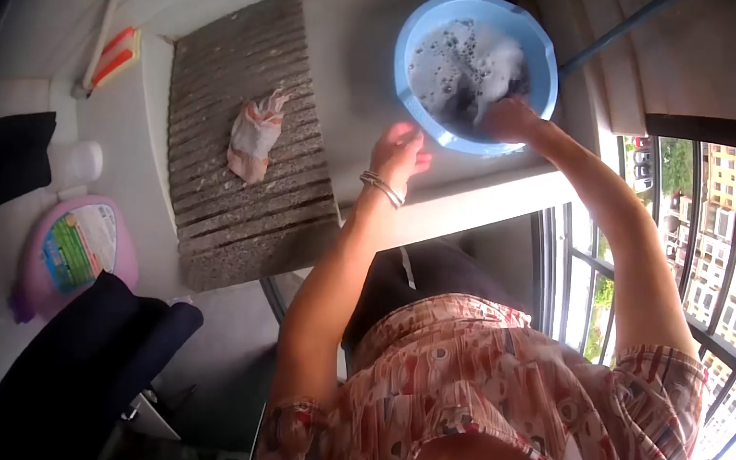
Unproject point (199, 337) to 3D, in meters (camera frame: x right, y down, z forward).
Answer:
(-0.974, 0.600, 1.408)

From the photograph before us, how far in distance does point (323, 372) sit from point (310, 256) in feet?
0.582

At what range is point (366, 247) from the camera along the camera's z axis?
335 mm

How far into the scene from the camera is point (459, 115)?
45.1cm

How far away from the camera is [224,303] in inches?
54.96

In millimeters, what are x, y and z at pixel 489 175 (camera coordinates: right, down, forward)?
(219, -101, 503)

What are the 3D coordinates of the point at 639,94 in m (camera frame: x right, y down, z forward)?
(0.416, -0.217, 0.276)

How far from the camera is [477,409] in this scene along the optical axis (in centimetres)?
15.8

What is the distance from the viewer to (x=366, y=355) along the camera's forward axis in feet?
1.295

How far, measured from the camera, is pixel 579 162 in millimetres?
289

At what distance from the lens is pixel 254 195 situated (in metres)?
0.409

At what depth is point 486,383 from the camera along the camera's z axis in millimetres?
195

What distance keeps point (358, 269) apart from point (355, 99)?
1.052 feet

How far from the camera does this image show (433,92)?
454mm
